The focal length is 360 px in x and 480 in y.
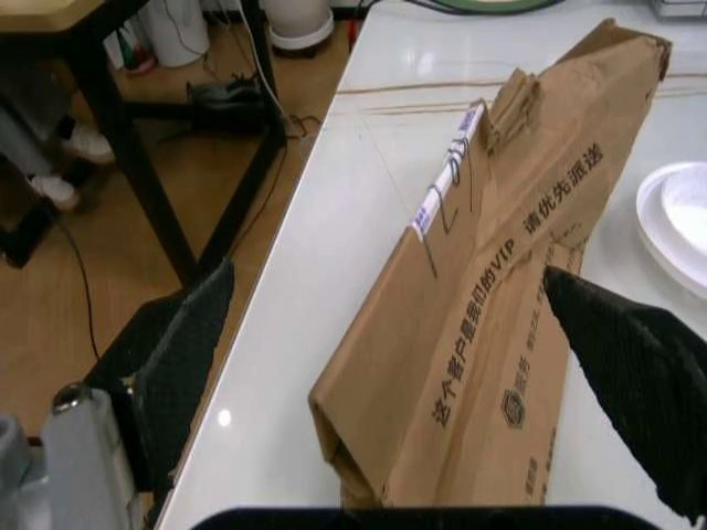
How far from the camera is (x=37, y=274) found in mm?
1398

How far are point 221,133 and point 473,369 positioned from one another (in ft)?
6.107

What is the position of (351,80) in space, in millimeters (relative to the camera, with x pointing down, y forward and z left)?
(-141, 360, -2)

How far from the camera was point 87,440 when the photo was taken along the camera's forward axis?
0.202 feet

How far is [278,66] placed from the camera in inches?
82.19

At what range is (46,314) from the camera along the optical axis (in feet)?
4.231

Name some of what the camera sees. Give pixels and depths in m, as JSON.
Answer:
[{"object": "brown cardboard packet", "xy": [497, 298], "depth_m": 0.172}]

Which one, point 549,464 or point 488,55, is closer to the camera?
point 549,464

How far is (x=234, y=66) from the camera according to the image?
2.109 metres

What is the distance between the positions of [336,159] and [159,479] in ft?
0.795

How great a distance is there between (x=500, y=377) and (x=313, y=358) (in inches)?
3.90

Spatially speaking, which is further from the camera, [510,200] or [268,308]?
[268,308]

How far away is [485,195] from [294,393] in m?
0.125

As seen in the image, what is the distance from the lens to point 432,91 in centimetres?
33.3

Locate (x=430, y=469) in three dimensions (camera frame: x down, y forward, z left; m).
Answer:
(0.059, 0.139, -0.031)

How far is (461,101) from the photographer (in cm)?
31.9

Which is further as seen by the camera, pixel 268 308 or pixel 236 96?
pixel 236 96

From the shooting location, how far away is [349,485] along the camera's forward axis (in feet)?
0.414
